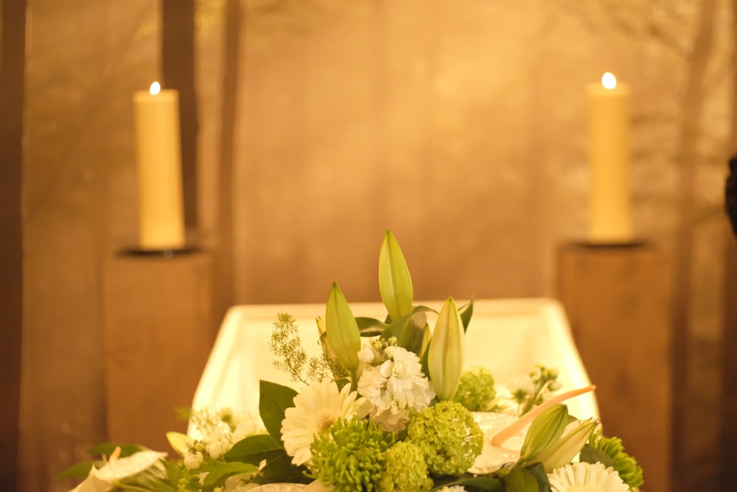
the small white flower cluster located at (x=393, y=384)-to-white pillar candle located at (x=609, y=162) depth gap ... 1.29 m
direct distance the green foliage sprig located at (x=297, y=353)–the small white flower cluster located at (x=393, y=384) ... 0.13 m
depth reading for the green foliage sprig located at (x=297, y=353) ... 1.28 m
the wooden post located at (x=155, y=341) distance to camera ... 2.52 m
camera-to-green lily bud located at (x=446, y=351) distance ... 1.24 m
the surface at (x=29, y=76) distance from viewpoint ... 2.95 m
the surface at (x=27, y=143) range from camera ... 2.97 m
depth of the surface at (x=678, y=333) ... 3.01 m
